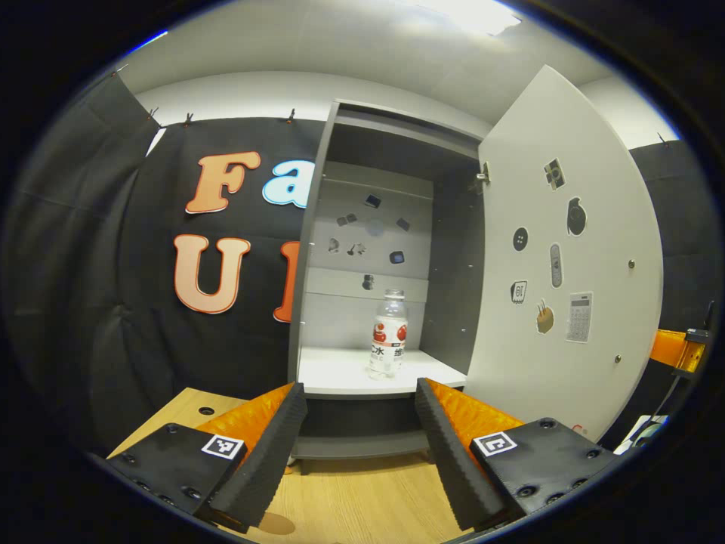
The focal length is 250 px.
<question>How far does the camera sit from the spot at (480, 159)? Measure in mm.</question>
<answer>488 mm</answer>
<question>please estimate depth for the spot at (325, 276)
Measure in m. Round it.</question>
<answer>0.67 m</answer>
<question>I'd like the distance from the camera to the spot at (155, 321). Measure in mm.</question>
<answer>694 mm</answer>
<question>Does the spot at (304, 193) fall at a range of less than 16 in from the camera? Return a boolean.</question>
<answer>False</answer>
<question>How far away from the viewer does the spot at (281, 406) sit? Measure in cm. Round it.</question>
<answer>11 cm</answer>
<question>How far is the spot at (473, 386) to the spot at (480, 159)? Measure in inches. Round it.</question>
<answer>23 in</answer>
